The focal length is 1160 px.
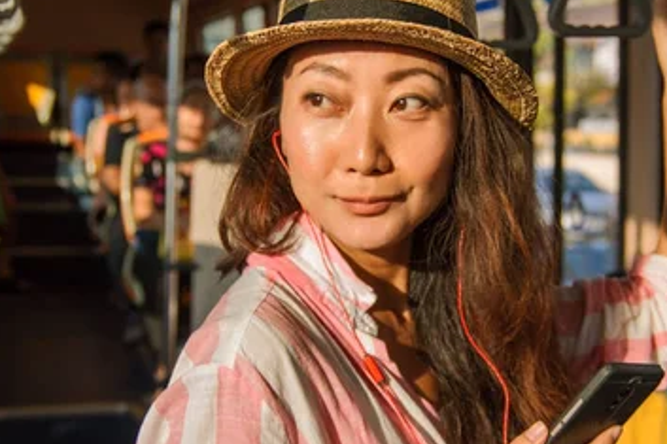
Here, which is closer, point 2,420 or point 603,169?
point 603,169

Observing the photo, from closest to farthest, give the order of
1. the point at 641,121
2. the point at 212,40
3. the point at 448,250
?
the point at 448,250, the point at 641,121, the point at 212,40

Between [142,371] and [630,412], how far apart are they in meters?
5.45

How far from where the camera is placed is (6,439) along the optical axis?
511 centimetres

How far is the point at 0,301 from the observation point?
8228mm

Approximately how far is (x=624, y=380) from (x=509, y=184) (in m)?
0.36

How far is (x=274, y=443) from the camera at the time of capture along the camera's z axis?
108cm

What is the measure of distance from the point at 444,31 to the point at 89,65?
1179 cm

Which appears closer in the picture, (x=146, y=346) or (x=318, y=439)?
(x=318, y=439)

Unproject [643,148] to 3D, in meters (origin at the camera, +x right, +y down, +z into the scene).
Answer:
(1.01, -0.24, 3.73)

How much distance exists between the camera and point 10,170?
38.5ft

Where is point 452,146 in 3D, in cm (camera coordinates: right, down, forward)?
(14, -9, 134)

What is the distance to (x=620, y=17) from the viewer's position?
3.74m

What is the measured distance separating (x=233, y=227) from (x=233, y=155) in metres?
0.21

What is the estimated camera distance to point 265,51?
1.37 meters

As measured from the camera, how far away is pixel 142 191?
5.97m

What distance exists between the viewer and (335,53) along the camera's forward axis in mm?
1292

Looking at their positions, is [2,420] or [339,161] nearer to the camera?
[339,161]

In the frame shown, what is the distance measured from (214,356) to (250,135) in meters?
0.40

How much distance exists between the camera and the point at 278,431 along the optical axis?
1088 mm

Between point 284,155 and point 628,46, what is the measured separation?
2624 mm

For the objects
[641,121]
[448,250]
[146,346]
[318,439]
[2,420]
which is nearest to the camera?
[318,439]

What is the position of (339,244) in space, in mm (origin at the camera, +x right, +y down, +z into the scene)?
(7, 26, 1358)
